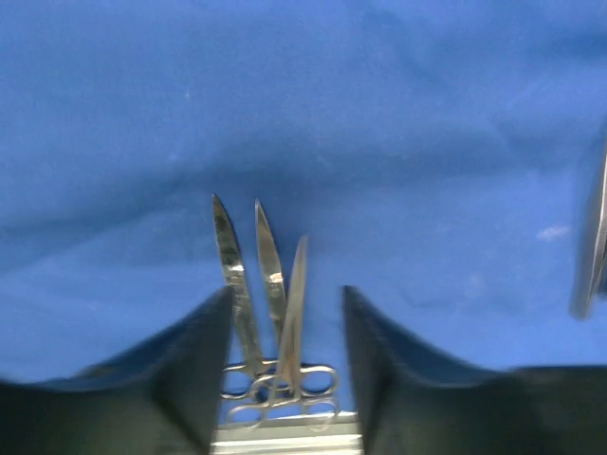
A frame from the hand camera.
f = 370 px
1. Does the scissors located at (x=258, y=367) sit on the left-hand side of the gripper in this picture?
Yes
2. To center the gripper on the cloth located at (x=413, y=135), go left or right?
Right!
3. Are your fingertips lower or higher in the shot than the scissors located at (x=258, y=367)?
The fingertips are higher in the shot.
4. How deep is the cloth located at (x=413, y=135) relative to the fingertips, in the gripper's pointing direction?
The cloth located at (x=413, y=135) is 5 cm ahead.
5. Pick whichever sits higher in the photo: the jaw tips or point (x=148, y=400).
The jaw tips are higher in the photo.
